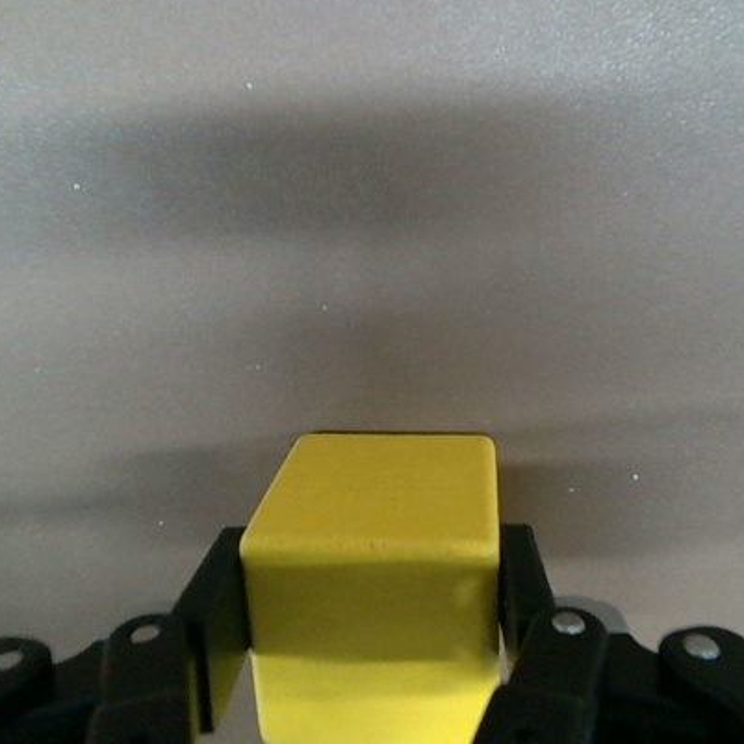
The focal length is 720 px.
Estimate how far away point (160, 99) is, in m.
0.165
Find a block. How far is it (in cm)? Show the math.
Location: (370, 570)
Opposite edges: (245, 589), (498, 589)
Apparent span = 498 - 245 = 253 px
Actual span ~ 4.8 cm
Distance from the camera = focal length * actual span / apparent span = 720 * 4.8 / 253 = 13.7 cm
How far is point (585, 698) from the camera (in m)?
0.092
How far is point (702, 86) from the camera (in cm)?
15.4
